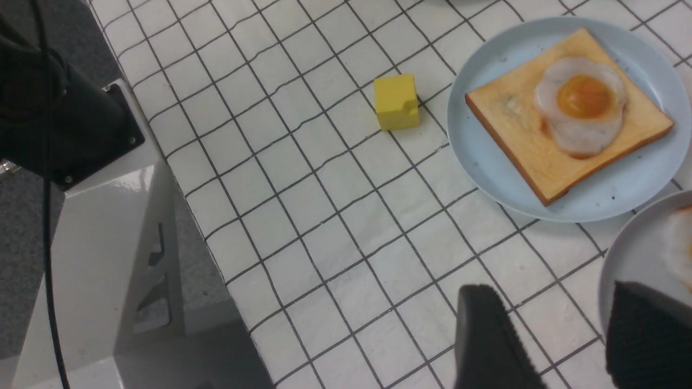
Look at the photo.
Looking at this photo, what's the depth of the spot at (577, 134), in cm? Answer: About 38.9 centimetres
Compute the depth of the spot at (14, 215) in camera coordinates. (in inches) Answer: About 54.0 inches
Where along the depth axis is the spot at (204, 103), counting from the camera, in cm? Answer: About 49.7 centimetres
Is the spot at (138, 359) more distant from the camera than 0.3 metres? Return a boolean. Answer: True
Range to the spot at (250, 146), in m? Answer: About 0.470 metres
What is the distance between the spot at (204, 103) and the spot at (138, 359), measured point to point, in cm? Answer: About 26.6 centimetres
